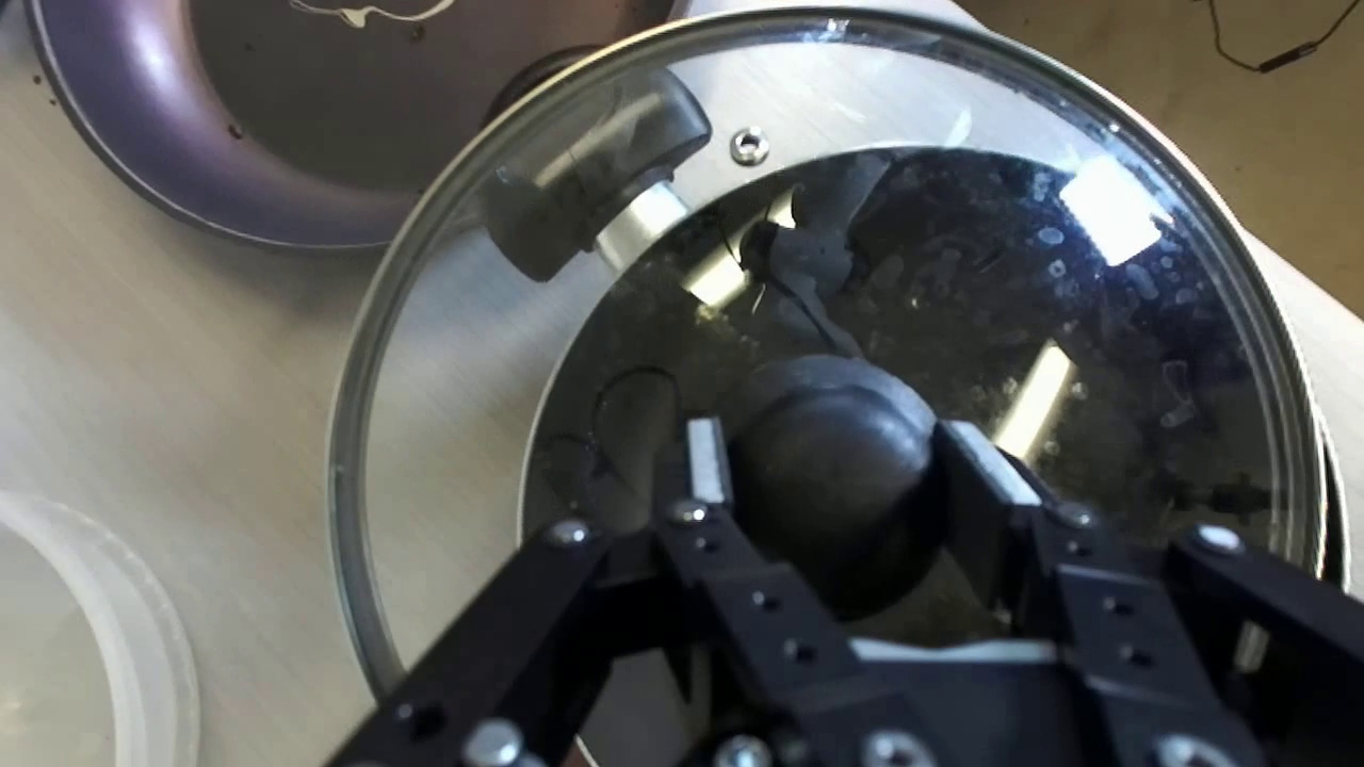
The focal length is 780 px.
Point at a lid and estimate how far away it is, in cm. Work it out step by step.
Pixel: (840, 182)
Edge pixels: (343, 380), (1250, 261)
Apparent span = sqrt((1250 - 343)^2 + (380 - 261)^2) = 915 px
True span: about 22.9 cm
Distance from the camera = focal length * true span / apparent span = 780 * 22.9 / 915 = 19.5 cm
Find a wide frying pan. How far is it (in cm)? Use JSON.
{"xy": [277, 115], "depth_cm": 38.4}
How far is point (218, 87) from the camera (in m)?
0.389
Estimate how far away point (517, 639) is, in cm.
9.6
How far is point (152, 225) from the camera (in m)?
0.393
